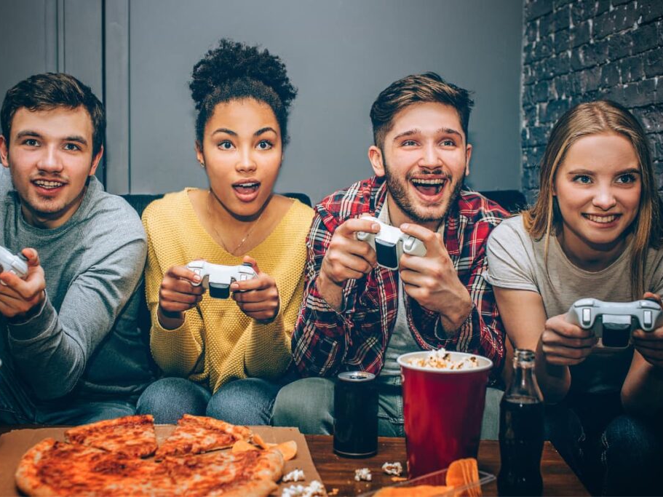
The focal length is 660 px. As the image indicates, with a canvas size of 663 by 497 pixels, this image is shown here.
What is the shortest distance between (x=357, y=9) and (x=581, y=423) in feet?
4.37

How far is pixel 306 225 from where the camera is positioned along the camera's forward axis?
76.8 inches

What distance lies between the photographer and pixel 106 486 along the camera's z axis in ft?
3.71

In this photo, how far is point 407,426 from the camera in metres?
1.23

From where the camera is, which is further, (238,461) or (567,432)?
(567,432)

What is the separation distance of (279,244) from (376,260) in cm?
31

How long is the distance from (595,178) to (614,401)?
0.61m

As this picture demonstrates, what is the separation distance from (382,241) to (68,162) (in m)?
0.92

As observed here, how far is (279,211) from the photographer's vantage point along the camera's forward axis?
77.2 inches

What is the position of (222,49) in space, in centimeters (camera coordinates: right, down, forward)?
(-32, -58, 192)

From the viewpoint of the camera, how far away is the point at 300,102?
76.7 inches

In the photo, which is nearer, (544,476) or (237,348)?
(544,476)

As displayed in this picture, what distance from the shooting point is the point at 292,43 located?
1943mm

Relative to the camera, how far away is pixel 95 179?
1.92 metres

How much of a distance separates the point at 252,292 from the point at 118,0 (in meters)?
0.94

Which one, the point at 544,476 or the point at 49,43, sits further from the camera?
the point at 49,43

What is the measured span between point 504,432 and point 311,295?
0.81 metres

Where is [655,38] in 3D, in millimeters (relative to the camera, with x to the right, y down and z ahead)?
(882, -571, 1804)

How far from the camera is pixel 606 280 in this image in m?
1.82

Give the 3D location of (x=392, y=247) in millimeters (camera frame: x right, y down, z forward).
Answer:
(160, -2, 1726)

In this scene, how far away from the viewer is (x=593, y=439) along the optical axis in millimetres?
1719
